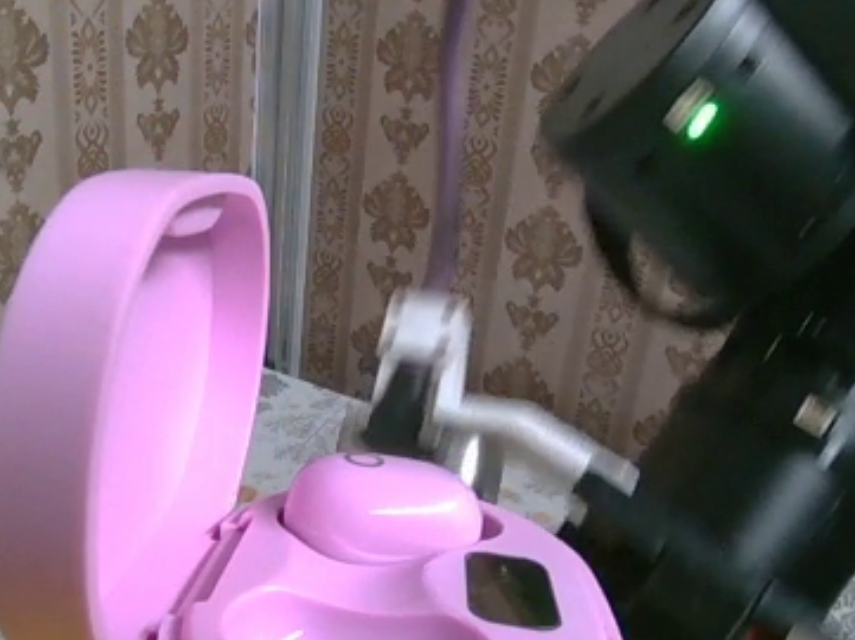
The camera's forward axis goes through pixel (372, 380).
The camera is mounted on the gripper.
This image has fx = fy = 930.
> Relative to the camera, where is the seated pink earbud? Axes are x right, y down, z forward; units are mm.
(-1, 13, 95)
